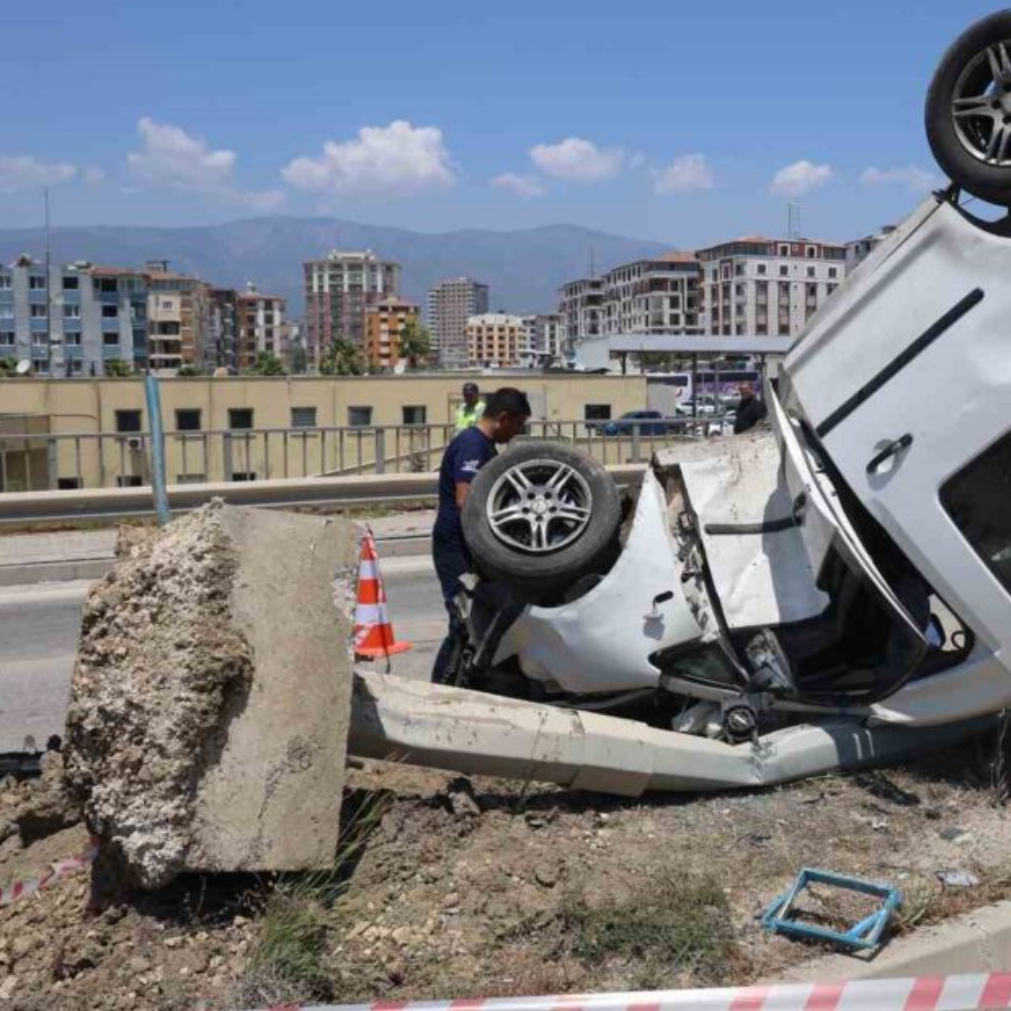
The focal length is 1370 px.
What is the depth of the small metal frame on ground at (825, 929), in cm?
371.7
